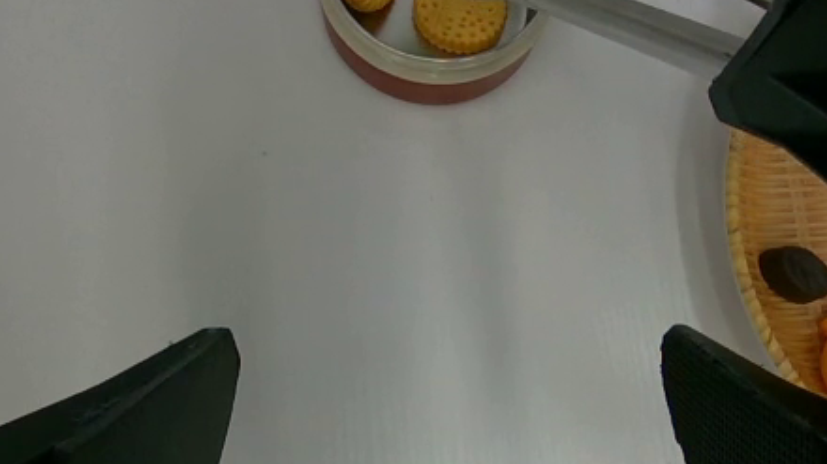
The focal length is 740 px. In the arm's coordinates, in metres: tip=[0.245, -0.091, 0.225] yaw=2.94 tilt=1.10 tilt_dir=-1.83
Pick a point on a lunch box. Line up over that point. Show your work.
Lunch box: at (423, 77)
Spot straight below the gripper: (400, 387)
Error right in the image ≈ 0.008 m
Error up in the image ≈ 0.142 m
Image right, in the arm's axes = (cos(yaw), sin(yaw)) = (cos(2.94), sin(2.94)) = (-0.980, 0.200)
Image up, in the arm's axes = (-sin(yaw), cos(yaw)) = (-0.200, -0.980)
Move = error right · image right + error up · image up = 0.008 · (-0.980, 0.200) + 0.142 · (-0.200, -0.980) = (-0.036, -0.138) m
Target = tip + move = (0.245, -0.091) + (-0.036, -0.138) = (0.209, -0.229) m
Length of the move = √((-0.036)² + (-0.138)²) = 0.143 m
Lined up already (within 0.02 m)? 0.143 ≥ 0.02, so no
